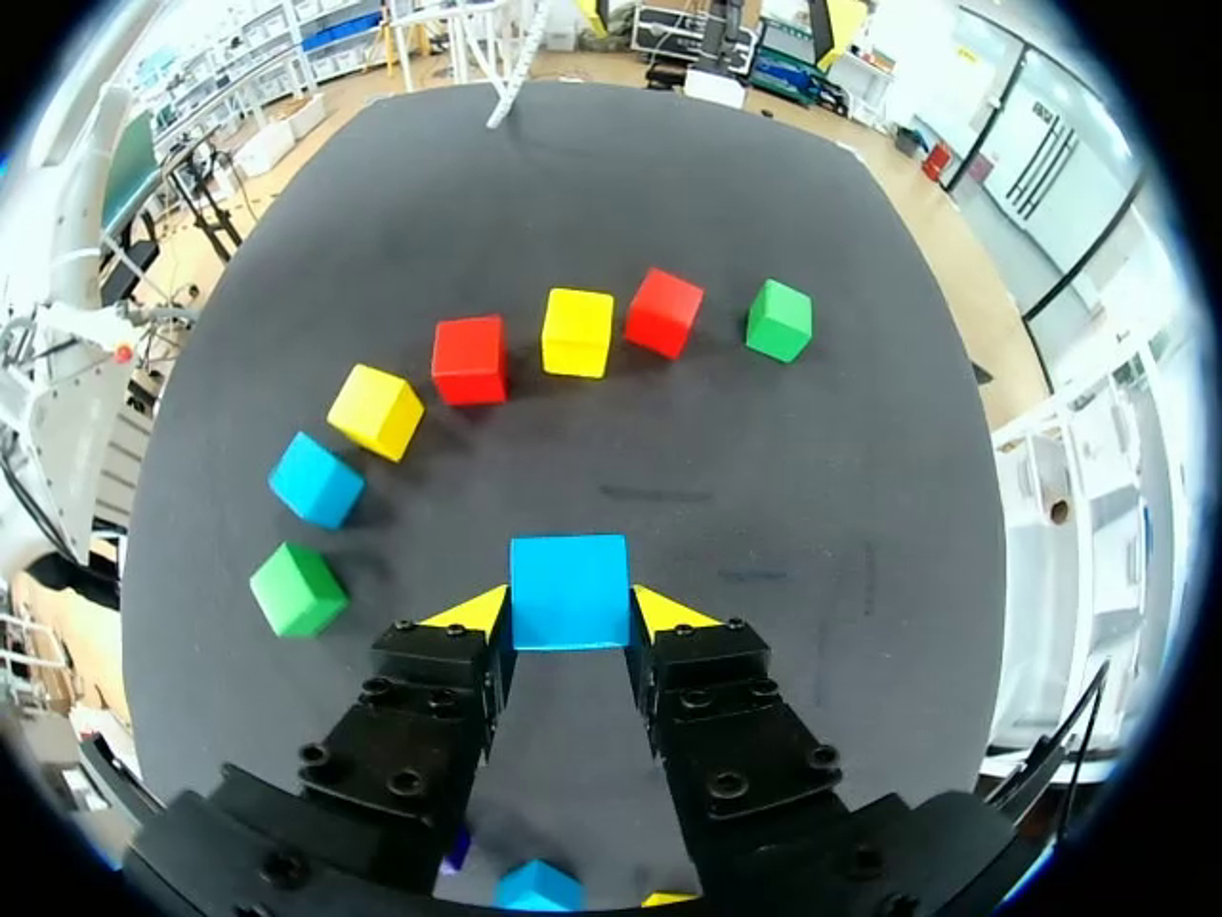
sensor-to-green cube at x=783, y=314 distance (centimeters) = 19
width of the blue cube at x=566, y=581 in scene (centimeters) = 3
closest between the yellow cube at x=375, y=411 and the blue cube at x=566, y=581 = blue cube
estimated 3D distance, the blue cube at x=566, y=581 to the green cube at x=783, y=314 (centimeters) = 18
